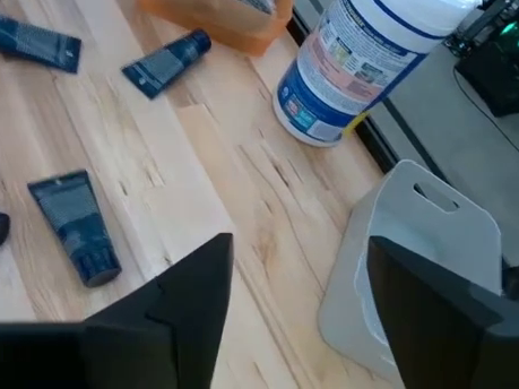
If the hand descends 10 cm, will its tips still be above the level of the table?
Yes.

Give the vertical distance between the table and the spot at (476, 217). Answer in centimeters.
7.5

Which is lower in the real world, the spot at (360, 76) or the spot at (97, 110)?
spot at (97, 110)

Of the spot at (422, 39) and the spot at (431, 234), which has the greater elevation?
spot at (422, 39)

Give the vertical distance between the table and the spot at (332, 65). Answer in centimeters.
11.0

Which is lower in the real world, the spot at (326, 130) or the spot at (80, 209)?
spot at (80, 209)

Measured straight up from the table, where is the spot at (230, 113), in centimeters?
0.0

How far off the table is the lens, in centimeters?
31.7

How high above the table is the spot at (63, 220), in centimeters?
1.7

